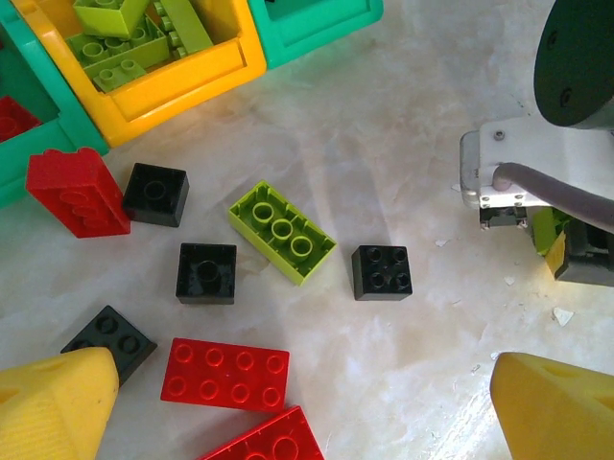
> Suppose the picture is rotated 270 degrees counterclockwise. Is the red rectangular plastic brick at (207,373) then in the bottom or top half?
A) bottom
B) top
B) top
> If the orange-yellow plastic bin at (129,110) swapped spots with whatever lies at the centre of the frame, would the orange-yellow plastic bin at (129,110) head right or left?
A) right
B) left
A) right
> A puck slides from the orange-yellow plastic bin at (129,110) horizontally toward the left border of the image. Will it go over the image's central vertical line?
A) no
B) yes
A) no
